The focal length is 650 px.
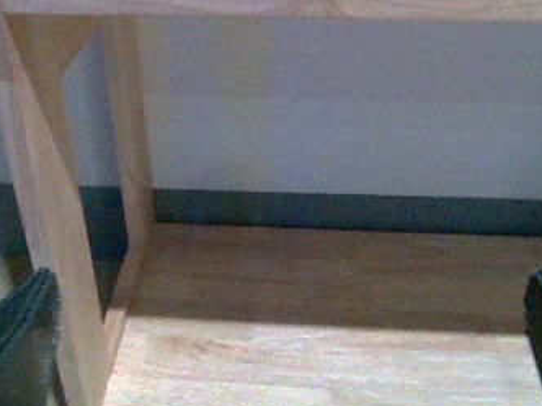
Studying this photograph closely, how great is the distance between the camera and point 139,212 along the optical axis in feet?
2.51

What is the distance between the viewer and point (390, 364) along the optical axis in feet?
2.14

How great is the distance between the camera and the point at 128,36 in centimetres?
65.7

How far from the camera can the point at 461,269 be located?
0.76 m

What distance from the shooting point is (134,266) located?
74.4 centimetres

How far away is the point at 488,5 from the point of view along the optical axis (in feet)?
1.10

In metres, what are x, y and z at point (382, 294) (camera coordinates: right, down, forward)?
(0.121, 0.099, 0.727)

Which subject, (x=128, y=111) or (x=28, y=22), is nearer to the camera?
(x=28, y=22)

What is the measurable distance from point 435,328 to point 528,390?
2.044ft

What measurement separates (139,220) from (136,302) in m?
0.10

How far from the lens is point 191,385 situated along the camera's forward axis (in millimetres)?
629

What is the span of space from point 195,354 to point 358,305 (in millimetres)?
182

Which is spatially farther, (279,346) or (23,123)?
(279,346)

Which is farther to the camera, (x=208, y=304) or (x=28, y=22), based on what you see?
(x=208, y=304)

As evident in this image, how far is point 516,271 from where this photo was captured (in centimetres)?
75.8

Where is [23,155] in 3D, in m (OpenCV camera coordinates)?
(-0.156, -0.030, 0.401)

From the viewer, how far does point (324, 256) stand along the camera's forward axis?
772 millimetres

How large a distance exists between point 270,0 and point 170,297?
1.464 feet

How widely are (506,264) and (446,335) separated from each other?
14.0 cm

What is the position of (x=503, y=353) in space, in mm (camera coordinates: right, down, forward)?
(34, 22, 98)

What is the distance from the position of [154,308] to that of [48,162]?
310 mm
